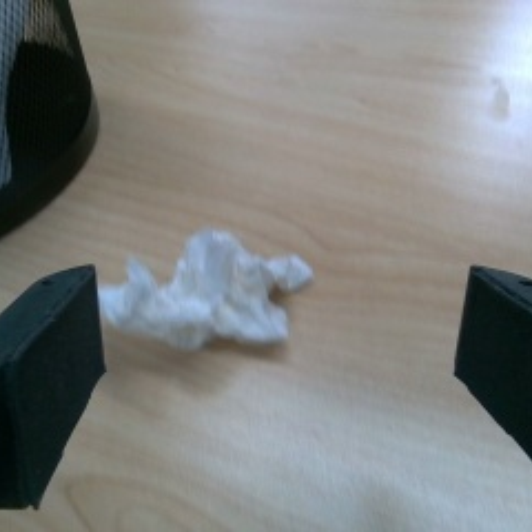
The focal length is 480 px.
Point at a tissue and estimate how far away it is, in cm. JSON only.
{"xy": [209, 291], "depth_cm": 16.7}
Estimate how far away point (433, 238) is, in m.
0.193
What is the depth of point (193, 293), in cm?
16.9
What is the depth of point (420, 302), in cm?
17.4
